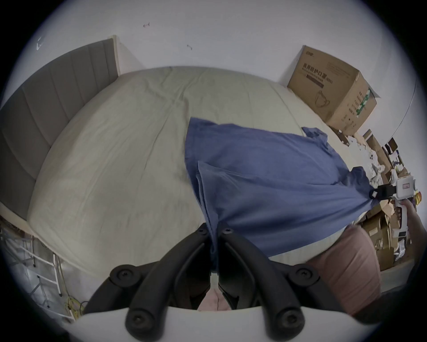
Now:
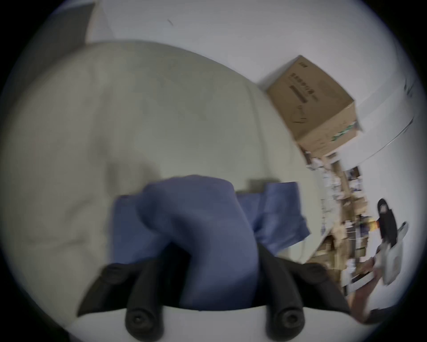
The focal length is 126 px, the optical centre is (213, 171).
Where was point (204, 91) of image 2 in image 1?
[244, 98]
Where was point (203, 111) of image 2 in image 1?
[248, 111]
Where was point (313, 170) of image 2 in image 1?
[348, 145]
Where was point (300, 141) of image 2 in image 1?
[329, 123]
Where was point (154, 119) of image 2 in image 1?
[222, 119]
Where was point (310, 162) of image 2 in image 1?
[344, 140]
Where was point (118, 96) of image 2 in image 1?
[190, 108]
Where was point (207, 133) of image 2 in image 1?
[256, 123]
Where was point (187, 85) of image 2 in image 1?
[230, 96]
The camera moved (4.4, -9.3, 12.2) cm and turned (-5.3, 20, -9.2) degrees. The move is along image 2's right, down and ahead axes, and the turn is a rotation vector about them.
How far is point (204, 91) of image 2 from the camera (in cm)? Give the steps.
Match in image 1: (244, 98)
Lens distortion: too large to triangulate
Estimated depth ≈ 34.9 cm
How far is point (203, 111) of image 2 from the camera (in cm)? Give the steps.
Match in image 1: (248, 111)
Lens distortion: too large to triangulate
Estimated depth ≈ 29.5 cm
